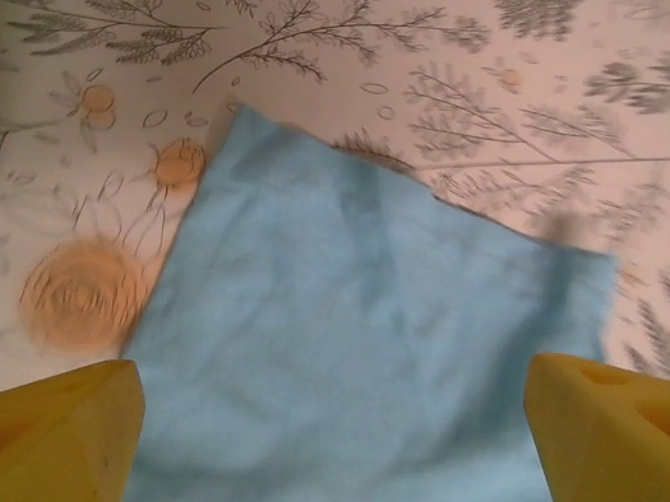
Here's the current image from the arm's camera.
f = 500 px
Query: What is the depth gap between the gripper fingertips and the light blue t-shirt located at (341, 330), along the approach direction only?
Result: 7.5 centimeters
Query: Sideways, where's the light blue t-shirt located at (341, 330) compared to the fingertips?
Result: 0.4 centimeters right
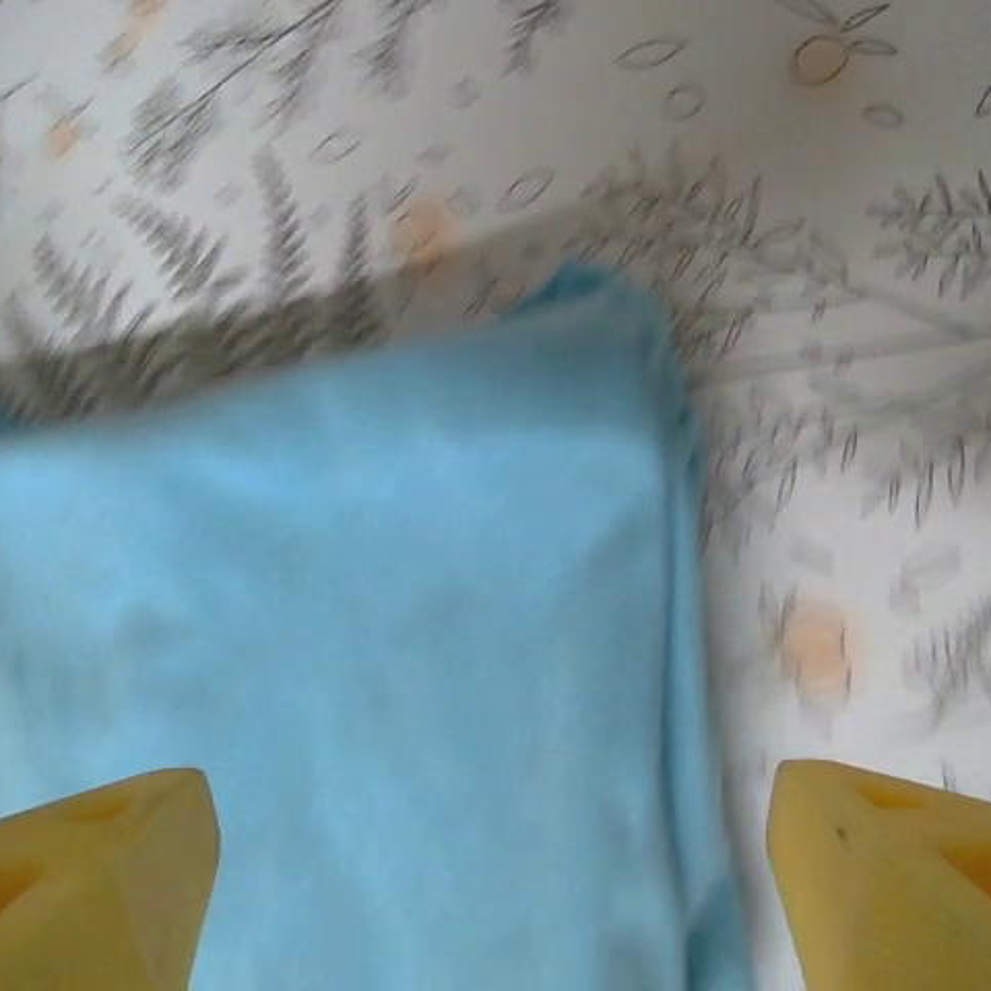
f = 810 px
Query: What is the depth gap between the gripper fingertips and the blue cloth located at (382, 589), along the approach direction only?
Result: 6.2 centimeters
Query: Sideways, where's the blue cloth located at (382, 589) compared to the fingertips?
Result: 2.0 centimeters left
